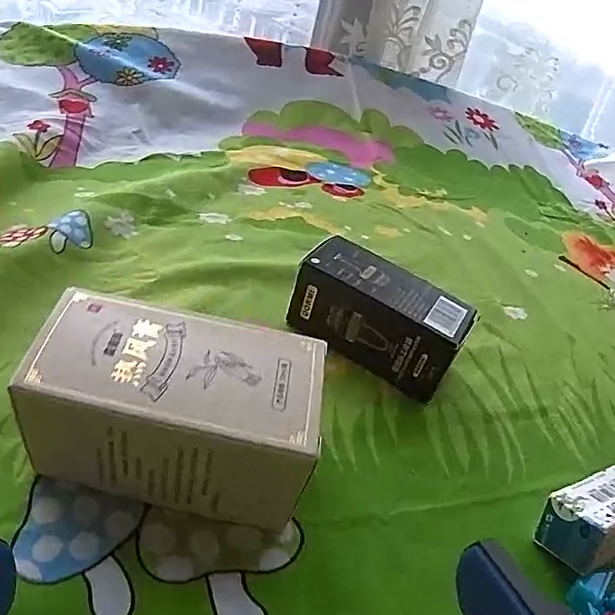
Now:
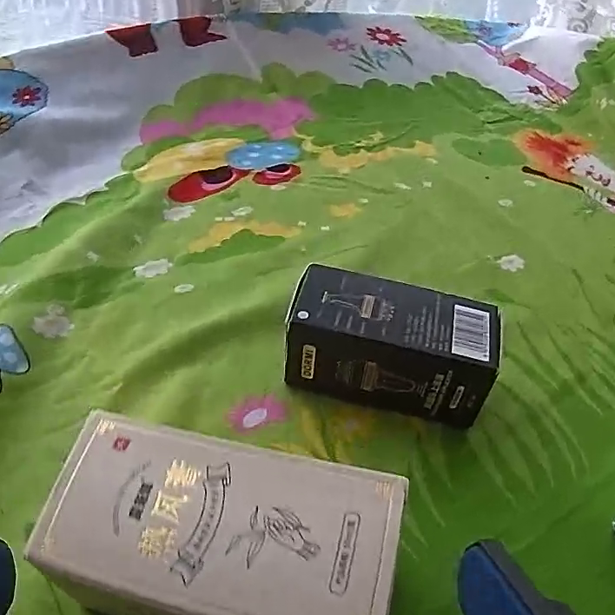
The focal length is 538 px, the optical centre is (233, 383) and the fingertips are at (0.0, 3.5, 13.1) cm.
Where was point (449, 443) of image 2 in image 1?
[405, 407]
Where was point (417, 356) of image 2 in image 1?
[394, 316]
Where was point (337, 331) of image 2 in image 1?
[337, 278]
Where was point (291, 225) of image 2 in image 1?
[338, 226]
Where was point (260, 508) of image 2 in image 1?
[211, 352]
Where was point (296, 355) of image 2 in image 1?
[300, 294]
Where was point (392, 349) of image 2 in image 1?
[376, 304]
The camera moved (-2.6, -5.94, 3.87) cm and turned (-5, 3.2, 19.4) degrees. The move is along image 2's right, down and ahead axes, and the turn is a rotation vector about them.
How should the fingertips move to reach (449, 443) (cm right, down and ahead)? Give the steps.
Same point in image 1: (405, 407)
Lens distortion: large, but it mostly cancels out here
Without the rotation = (405, 407) rotated by (5, -3.2, -19.4) degrees = (364, 308)
Disparity in y = 308 - 443 = -135 px
Pixels from centre = 308 - 383 = -75 px
Depth = (focal length · move down - pixels from centre · move ahead) / disparity = (538 · (-5.94) - (-75) · 3.87) / (-135) = (-3195.72 - (-290.25)) / (-135) = -2905.47 / (-135) = 21.5 cm
Right of the camera ≈ 9.2 cm
Down from the camera ≈ 2.6 cm
From the fingertips = (right, down, depth) - fingertips = (9.2, 2.6, 21.5) - (0.0, 3.5, 13.1) = (9.2, -0.9, 8.4) cm
Between the fingers? no
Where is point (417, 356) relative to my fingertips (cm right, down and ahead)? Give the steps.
Same point in image 1: (394, 316)
Lens distortion: small
Without the rotation = (394, 316) rotated by (5, -3.2, -19.4) degrees = (326, 225)
Disparity in y = 225 - 356 = -131 px
Pixels from centre = 225 - 383 = -158 px
Depth = (focal length · move down - pixels from centre · move ahead) / disparity = (538 · (-5.94) - (-158) · 3.87) / (-131) = (-3195.72 - (-611.46)) / (-131) = -2584.26 / (-131) = 19.7 cm
Right of the camera ≈ 7.0 cm
Down from the camera ≈ -1.0 cm
From the fingertips = (right, down, depth) - fingertips = (7.0, -1.0, 19.7) - (0.0, 3.5, 13.1) = (7.0, -4.5, 6.6) cm
Between the fingers? no
